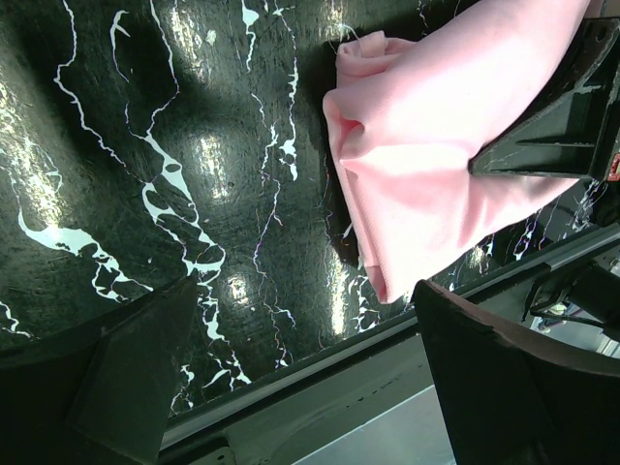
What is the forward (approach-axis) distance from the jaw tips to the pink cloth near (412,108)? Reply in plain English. The approach depth from the fingertips to the pink cloth near (412,108) is about 10.3 centimeters.
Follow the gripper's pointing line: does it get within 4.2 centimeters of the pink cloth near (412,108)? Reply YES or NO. NO
